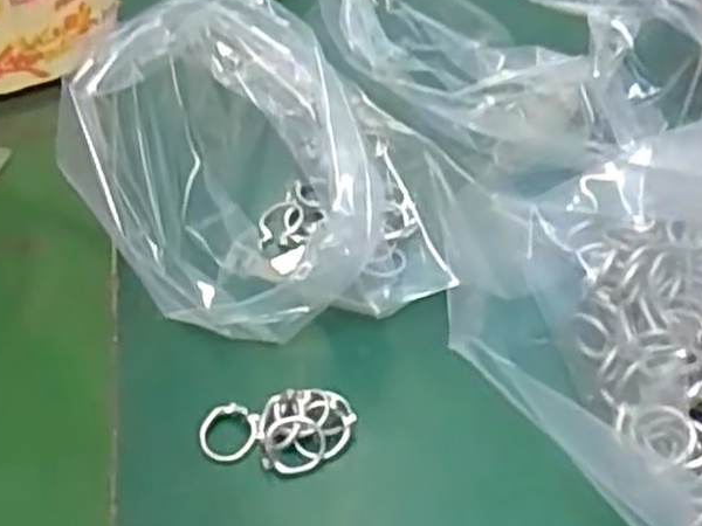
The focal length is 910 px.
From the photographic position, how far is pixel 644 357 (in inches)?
13.65

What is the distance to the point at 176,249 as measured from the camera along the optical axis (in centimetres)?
40.0

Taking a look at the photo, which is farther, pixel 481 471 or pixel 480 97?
pixel 480 97

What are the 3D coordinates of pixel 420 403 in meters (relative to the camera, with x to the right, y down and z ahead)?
(0.028, 0.056, 0.368)

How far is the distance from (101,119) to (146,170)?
48 millimetres

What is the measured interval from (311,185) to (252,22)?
0.303ft

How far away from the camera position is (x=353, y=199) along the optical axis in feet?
1.17

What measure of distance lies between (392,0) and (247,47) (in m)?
0.06

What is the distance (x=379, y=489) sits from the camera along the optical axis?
346mm

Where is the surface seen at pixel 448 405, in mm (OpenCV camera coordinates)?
(39, 56, 366)

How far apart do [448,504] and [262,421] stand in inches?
2.97

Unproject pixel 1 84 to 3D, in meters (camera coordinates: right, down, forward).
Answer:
(-0.639, -0.326, 1.631)

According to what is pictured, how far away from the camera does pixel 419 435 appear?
359 millimetres

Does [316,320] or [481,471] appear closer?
[481,471]

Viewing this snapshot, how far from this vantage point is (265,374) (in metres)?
0.37

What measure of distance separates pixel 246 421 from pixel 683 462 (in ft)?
0.52

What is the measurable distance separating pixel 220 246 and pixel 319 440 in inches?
3.66

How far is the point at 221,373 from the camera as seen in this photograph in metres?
0.37

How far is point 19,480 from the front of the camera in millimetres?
1175

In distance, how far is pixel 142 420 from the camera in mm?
360

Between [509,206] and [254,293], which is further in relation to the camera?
[509,206]
